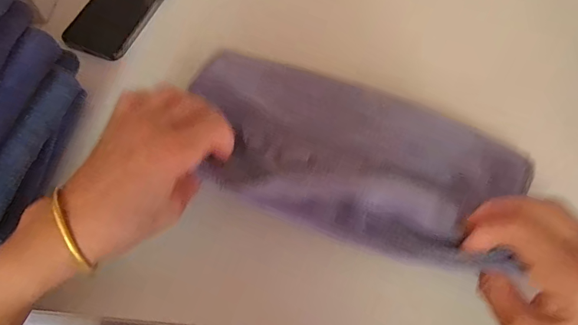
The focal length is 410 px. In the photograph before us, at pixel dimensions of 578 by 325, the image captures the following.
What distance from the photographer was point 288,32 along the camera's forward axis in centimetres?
81.7

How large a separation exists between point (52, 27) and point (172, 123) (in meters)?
0.298

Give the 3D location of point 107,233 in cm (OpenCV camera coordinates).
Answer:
(-10.5, 4.1, 23.2)

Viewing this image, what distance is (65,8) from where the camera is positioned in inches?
18.28

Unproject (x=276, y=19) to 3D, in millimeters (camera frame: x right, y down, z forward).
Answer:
(-25, -283, 803)

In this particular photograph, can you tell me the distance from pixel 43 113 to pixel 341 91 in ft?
0.811

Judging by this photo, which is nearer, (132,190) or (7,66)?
(132,190)

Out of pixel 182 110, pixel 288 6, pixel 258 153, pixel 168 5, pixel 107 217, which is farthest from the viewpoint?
pixel 288 6

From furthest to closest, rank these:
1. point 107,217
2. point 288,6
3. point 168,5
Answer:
point 288,6 > point 168,5 > point 107,217

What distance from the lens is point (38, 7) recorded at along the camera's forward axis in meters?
0.424

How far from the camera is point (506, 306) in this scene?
0.268m

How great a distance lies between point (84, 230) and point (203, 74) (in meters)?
0.167

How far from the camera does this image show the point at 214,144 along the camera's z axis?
0.276 m

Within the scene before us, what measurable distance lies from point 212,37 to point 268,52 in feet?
0.391

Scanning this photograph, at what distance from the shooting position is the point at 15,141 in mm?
283

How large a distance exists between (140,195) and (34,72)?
147mm

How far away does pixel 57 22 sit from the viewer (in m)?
0.449

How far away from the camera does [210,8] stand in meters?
0.751

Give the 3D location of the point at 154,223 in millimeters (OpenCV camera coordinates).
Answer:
(-85, 38, 253)

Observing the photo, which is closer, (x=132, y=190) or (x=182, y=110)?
(x=132, y=190)

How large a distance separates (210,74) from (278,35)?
1.676ft

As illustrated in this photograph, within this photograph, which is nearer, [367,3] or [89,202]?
[89,202]

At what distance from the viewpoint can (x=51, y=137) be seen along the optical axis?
316mm
